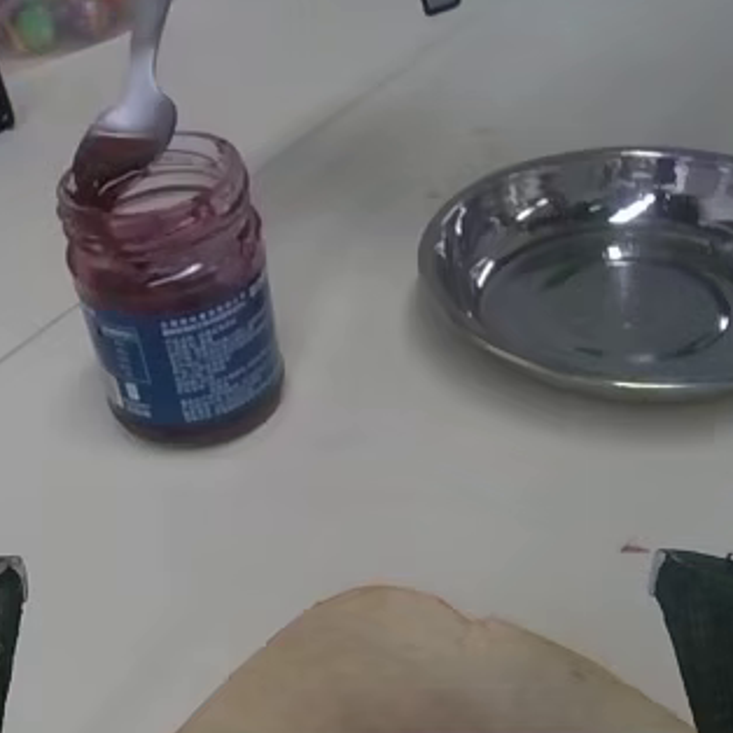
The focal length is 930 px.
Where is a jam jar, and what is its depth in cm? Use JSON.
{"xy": [164, 241], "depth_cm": 25.1}
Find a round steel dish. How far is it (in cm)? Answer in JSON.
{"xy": [622, 274], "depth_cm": 31.7}
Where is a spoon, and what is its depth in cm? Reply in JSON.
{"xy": [134, 129], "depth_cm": 25.0}
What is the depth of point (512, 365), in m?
0.28
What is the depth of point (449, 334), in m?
0.32
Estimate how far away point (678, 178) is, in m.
0.33
